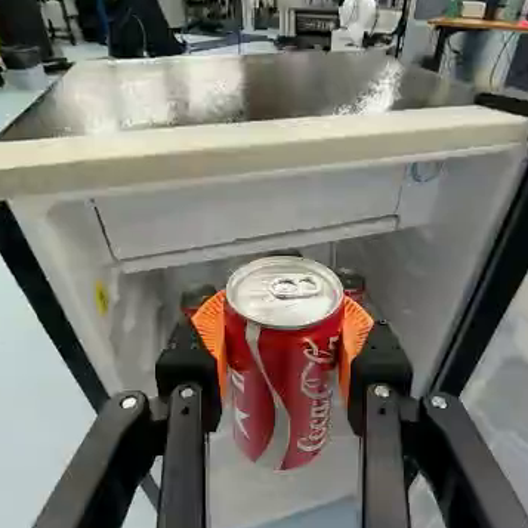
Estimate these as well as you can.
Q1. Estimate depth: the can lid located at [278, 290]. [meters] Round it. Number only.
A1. 0.16

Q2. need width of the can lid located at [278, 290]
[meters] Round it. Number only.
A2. 0.05

